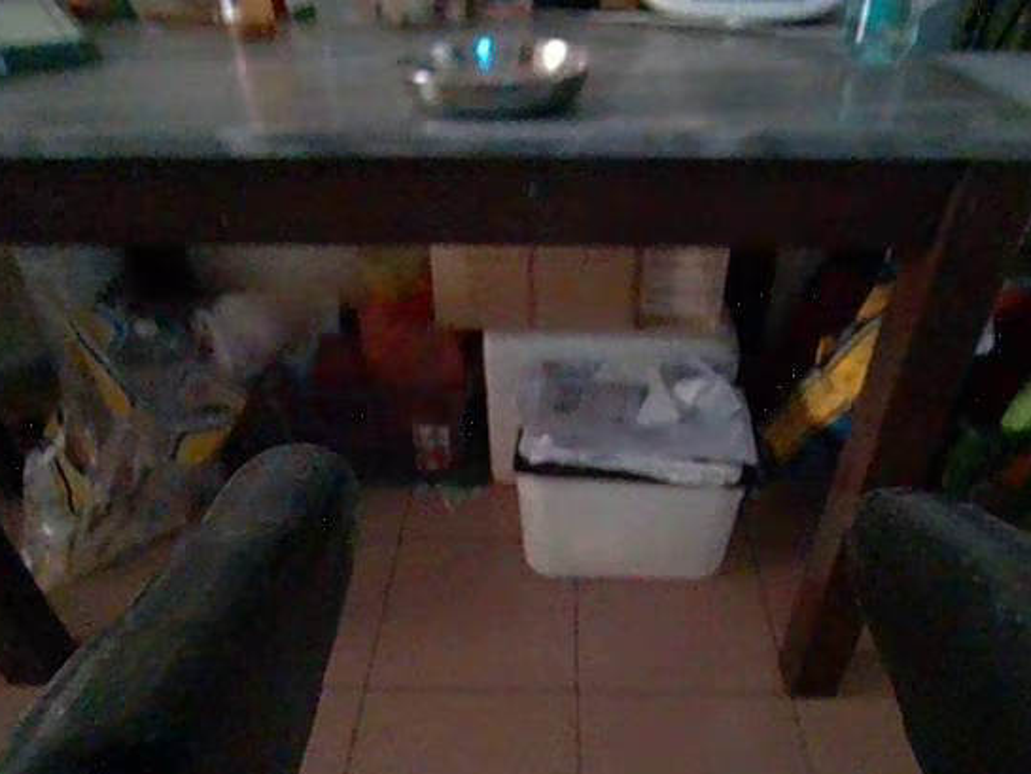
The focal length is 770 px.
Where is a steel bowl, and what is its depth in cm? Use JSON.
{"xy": [458, 86], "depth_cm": 52.0}
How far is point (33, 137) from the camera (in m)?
0.509
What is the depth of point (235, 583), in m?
0.070
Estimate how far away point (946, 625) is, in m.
0.081
